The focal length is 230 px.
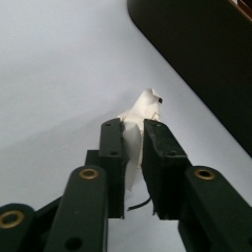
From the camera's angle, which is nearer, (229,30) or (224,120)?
(229,30)

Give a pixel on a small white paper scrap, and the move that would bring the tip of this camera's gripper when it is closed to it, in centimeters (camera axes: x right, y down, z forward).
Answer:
[143,110], offset (0.6, -1.5, 0.1)

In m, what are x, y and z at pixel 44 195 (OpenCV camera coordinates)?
(-0.044, 0.038, 0.120)

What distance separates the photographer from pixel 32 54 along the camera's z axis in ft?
0.500

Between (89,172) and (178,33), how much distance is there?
126 mm

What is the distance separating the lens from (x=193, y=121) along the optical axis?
164 mm

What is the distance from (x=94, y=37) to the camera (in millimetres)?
172

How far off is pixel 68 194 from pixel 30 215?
11mm

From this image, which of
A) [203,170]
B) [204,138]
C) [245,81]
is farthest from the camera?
[204,138]

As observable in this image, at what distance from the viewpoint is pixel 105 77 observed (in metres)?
0.160

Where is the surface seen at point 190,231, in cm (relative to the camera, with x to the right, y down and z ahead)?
(2.0, 3.2, 7.1)

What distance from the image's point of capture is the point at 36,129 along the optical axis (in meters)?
0.133

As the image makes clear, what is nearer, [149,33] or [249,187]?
[249,187]

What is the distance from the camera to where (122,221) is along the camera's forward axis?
124 mm

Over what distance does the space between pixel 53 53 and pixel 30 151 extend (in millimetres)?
73

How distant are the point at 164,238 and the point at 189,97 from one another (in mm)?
98

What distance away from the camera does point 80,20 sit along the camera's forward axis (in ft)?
0.575

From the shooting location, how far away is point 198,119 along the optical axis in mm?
165
